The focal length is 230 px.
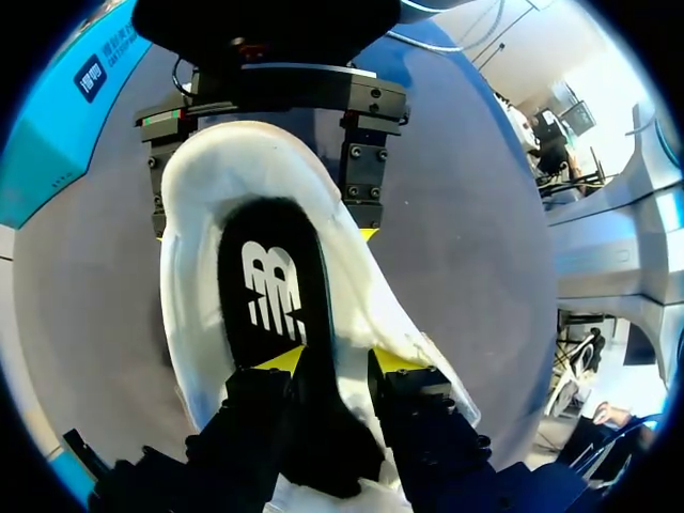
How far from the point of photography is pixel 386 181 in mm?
185

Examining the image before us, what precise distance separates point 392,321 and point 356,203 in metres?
0.058

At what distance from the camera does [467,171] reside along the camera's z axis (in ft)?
0.702

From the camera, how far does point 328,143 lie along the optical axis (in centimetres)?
17.6

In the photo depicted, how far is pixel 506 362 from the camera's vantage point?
7.99 inches

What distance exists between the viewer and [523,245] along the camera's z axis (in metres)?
0.229

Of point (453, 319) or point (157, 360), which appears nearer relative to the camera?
point (157, 360)

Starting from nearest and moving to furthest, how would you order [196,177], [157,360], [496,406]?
[196,177], [157,360], [496,406]

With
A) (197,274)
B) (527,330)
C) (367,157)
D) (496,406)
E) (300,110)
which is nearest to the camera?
(197,274)

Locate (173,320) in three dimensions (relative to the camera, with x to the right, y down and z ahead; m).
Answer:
(-0.062, 0.022, 0.066)

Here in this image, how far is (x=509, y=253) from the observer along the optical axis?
0.218m

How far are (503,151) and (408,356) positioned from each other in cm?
34.1

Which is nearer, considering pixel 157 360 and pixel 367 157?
pixel 367 157

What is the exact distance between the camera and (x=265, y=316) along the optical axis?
4.30 inches

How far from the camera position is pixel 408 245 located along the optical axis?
18.3cm

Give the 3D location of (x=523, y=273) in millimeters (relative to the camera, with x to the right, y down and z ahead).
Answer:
(239, 15, 223)

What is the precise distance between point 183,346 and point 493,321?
0.267 meters

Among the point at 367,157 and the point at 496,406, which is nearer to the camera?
the point at 367,157

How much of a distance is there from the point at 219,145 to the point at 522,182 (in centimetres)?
38.4

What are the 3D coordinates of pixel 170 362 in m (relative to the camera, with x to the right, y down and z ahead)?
(-0.132, 0.079, 0.126)

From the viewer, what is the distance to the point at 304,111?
17.4cm

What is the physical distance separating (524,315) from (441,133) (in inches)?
9.97

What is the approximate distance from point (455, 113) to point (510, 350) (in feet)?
1.034
